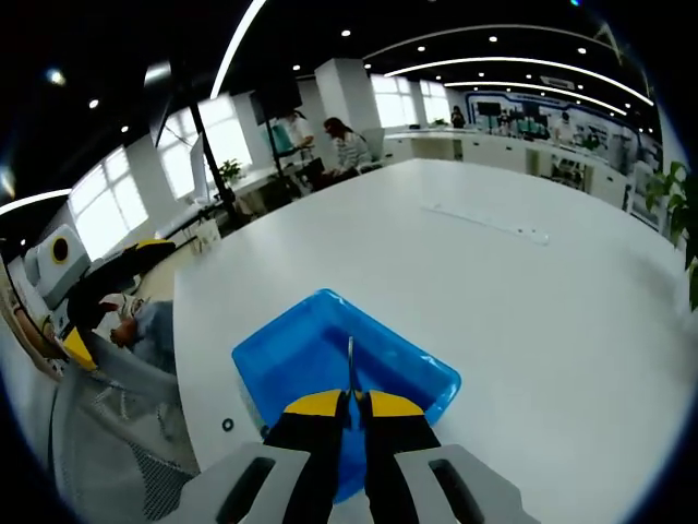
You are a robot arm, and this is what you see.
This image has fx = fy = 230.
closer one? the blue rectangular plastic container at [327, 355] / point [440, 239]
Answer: blue rectangular plastic container at [327, 355]
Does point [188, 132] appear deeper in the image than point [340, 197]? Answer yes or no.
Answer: Yes
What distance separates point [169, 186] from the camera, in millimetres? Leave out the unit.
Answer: 2733
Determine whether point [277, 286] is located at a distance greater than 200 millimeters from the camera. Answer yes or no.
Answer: Yes
